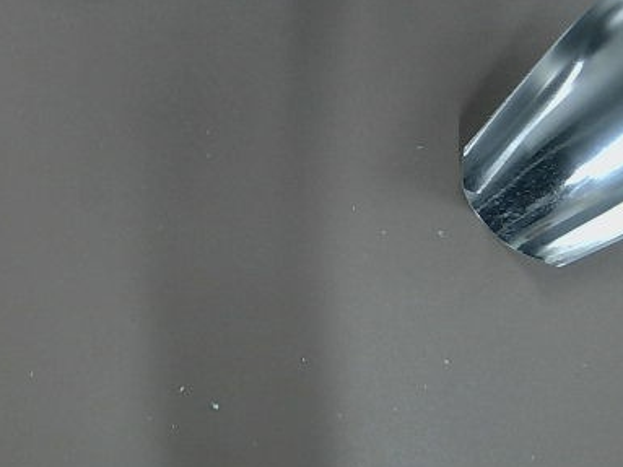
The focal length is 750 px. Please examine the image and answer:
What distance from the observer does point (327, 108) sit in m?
0.369

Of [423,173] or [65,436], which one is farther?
[65,436]

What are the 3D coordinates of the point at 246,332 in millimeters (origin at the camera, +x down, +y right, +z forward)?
(50, -33, 383)

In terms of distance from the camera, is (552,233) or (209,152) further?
(209,152)

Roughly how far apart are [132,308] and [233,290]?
5.4cm

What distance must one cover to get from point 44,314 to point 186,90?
0.138m

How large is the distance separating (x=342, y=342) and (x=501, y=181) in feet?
0.364

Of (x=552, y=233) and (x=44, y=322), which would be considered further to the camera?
(x=44, y=322)

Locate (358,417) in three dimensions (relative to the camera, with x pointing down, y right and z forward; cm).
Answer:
(9.1, 2.3, 38.1)

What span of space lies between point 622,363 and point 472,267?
0.084 metres

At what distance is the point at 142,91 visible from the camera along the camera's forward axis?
1.238 feet

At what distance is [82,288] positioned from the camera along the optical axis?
0.389 meters

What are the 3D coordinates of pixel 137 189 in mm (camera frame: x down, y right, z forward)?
(-22, -89, 382)

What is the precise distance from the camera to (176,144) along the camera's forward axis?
37.8cm

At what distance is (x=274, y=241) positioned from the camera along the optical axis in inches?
14.86

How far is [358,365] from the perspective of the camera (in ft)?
1.244

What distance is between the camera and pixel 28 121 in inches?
15.13

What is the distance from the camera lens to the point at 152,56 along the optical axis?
37.5 centimetres

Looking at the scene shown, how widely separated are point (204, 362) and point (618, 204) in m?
0.213

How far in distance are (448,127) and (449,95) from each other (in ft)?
0.052

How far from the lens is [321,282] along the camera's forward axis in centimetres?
37.7
